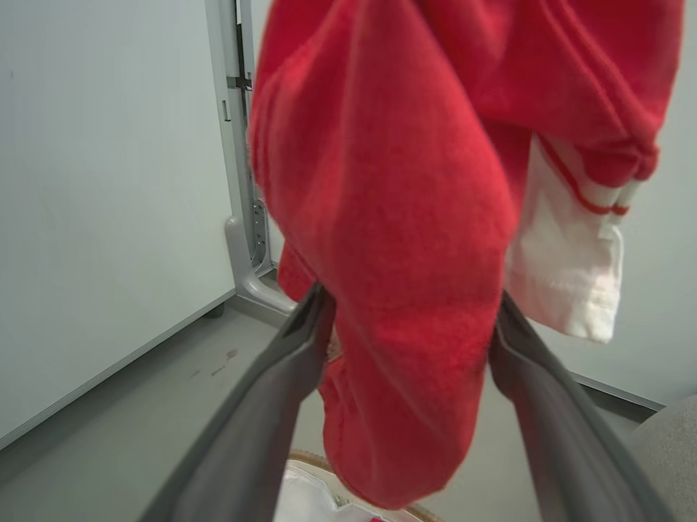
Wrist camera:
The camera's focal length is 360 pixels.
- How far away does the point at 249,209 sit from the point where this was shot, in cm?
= 86.2
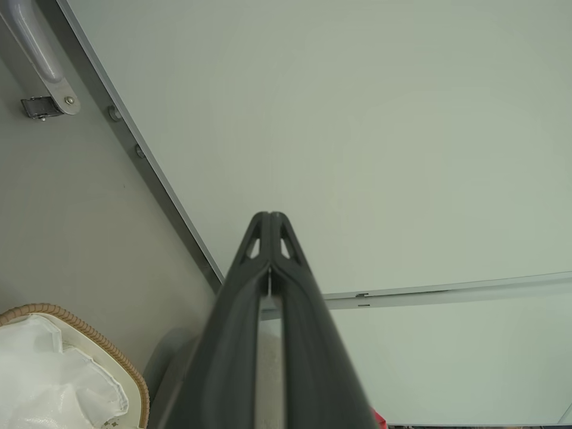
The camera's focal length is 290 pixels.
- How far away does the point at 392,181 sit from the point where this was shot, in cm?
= 65.3
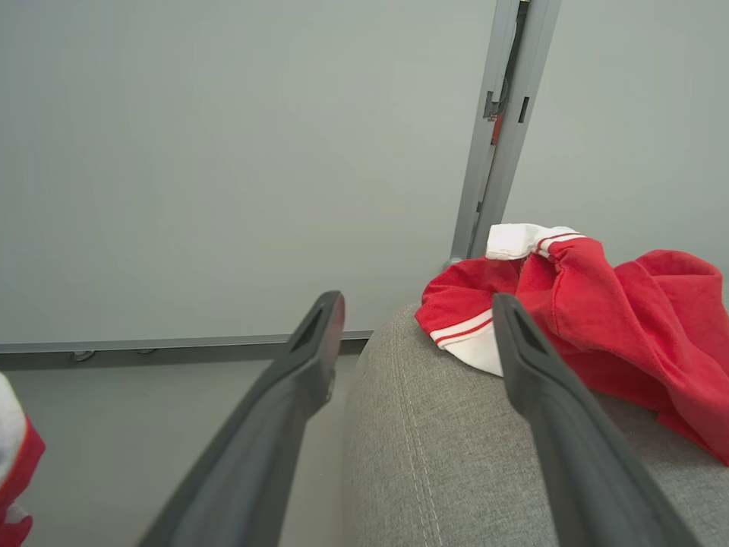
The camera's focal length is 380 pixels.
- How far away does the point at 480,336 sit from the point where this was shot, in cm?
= 28.7
